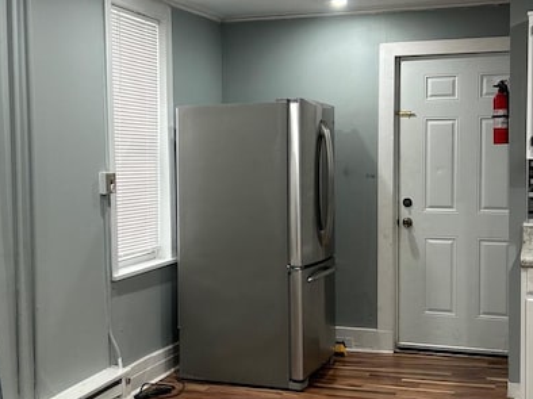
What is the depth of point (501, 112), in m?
4.99
